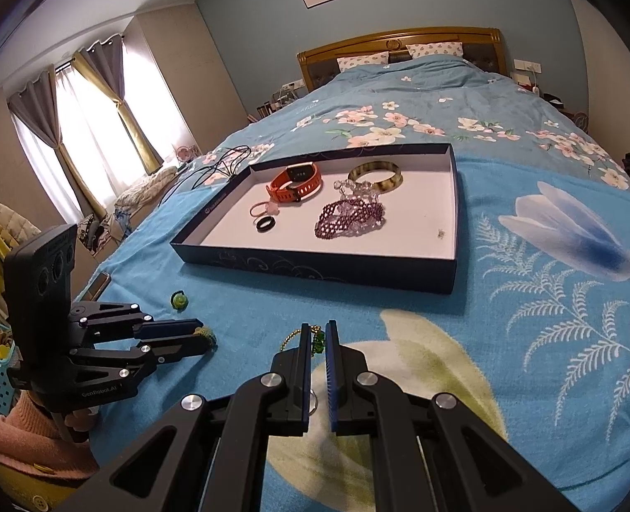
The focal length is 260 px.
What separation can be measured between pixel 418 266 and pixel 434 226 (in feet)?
0.243

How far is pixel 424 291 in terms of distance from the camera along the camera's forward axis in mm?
156

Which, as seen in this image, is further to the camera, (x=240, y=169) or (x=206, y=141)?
(x=206, y=141)

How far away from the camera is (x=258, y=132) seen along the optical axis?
114.8cm

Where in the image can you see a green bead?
(320,343)

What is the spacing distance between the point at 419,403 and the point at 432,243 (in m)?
0.141

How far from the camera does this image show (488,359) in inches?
4.27

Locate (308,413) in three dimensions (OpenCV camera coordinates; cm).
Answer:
(-0.2, 4.8, 6.7)

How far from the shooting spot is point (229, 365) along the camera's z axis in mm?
163

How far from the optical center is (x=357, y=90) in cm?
105.3

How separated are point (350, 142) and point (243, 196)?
0.964 feet

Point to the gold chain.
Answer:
(291, 337)

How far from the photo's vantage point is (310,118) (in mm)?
863

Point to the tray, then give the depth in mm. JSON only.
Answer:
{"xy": [314, 267], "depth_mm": 184}

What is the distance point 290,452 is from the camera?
10.8 centimetres

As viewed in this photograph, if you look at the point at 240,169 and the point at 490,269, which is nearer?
the point at 490,269

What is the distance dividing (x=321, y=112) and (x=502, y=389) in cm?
95.7

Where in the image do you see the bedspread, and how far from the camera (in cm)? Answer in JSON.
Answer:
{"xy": [522, 354], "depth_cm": 10.0}

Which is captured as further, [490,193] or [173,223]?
[173,223]

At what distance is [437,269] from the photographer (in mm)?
137

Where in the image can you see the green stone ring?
(178, 300)

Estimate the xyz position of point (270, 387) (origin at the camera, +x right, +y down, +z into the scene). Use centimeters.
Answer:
(-1.4, 4.2, 7.3)
